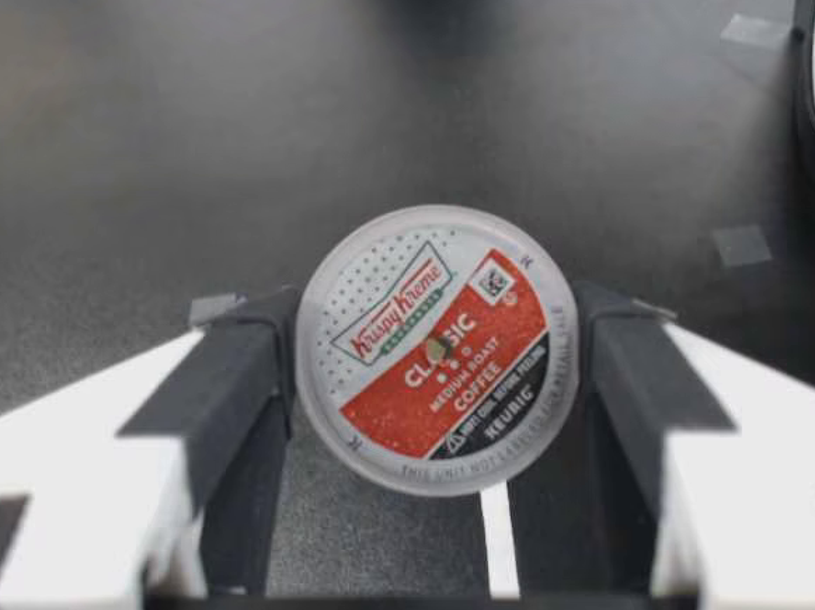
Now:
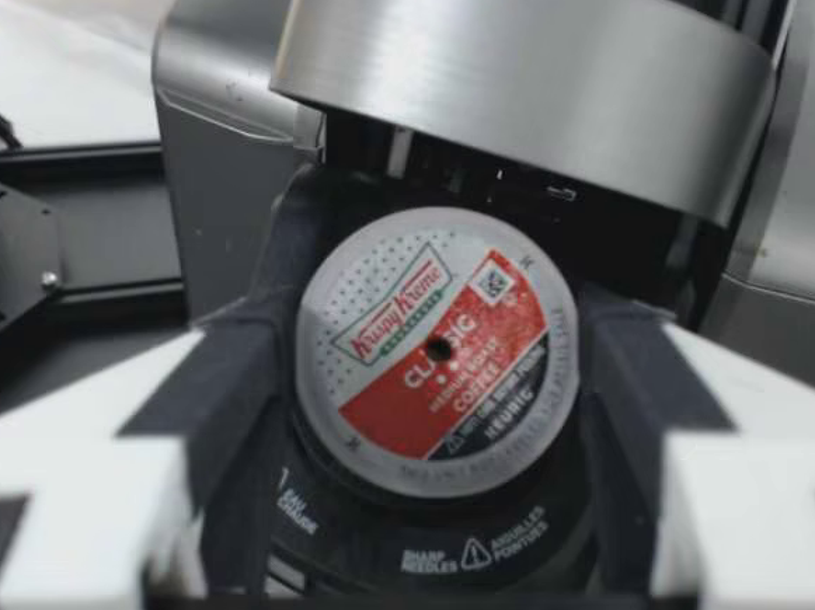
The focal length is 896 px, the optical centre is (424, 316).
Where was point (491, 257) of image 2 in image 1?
moved
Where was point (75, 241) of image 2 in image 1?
out of view
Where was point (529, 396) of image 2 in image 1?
moved
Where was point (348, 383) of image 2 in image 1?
moved
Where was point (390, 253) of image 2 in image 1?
moved
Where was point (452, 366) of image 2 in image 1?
moved
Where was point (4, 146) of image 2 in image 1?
out of view
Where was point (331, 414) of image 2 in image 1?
moved
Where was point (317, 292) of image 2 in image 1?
moved
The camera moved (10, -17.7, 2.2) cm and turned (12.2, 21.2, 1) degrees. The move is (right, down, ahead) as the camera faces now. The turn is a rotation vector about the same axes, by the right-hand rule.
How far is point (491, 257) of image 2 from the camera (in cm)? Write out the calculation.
In image 1: it moved, so can't triangulate
Estimated depth ≈ 11.8 cm
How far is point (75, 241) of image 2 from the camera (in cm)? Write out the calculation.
In image 1: out of view, so can't triangulate
Estimated depth ≈ 61.2 cm
